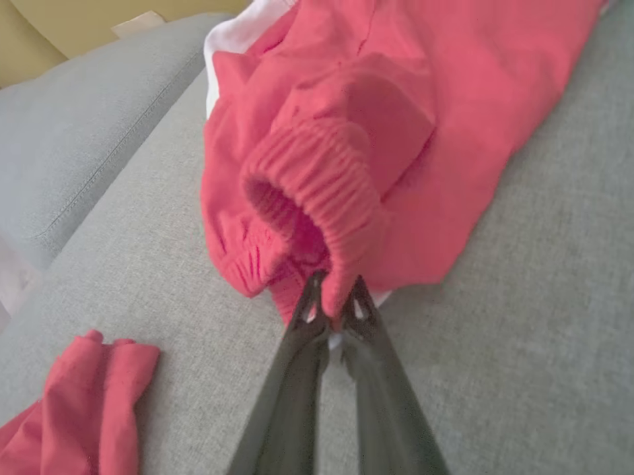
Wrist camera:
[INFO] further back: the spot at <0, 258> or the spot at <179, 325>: The spot at <0, 258>
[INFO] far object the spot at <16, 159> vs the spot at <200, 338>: The spot at <16, 159>
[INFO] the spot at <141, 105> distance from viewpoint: 0.519 m
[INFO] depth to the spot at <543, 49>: 0.146 m
